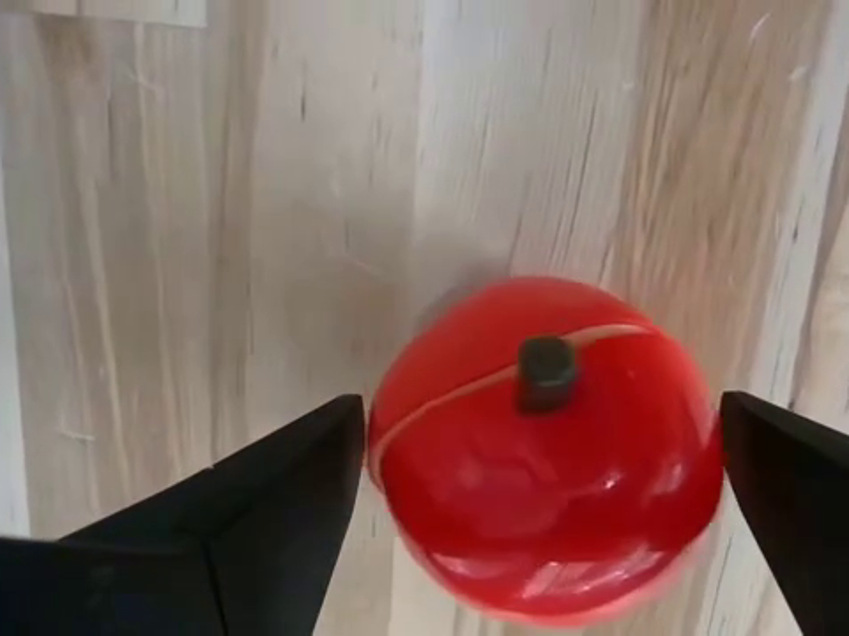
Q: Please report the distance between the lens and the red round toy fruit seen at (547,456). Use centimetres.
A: 8.8 cm
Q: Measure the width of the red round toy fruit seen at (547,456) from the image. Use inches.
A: 2.2 in
